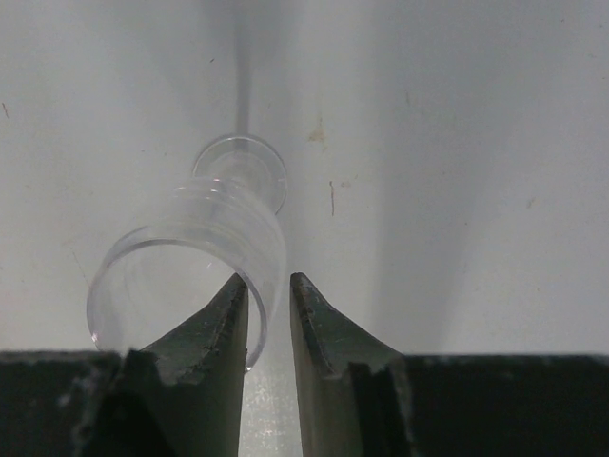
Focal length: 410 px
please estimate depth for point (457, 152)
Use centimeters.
Somewhere near 29.2 centimeters.
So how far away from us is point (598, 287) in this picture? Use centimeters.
I'd estimate 33.2 centimeters.
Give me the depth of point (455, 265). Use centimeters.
About 32.1 centimeters from the camera.
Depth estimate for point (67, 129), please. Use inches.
Its depth is about 10.9 inches.
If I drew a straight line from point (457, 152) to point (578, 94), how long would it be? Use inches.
Close to 3.2 inches.
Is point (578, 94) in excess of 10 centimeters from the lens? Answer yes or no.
yes
